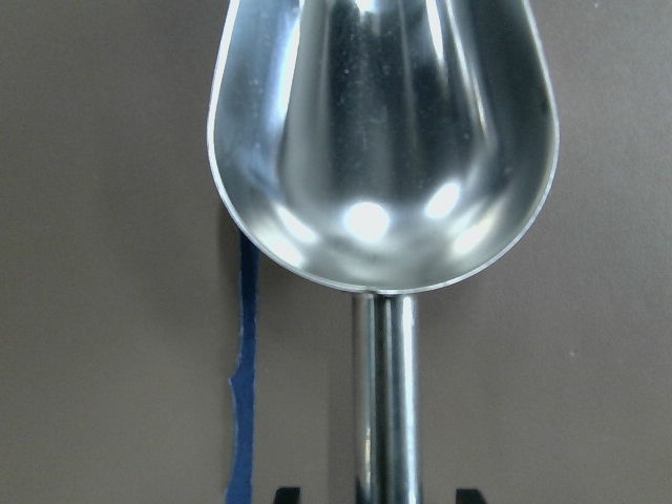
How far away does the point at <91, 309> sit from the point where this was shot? 18.0 centimeters
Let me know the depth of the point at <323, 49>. 16.5 centimeters
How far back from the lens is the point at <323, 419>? 18.1 centimeters
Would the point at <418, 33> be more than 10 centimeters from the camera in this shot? yep
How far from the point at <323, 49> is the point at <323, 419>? 13.2 centimeters
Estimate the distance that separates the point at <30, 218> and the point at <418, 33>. 15.5 centimeters
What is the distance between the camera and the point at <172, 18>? 17.7 centimeters
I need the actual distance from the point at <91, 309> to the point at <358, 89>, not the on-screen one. 12.6 centimeters
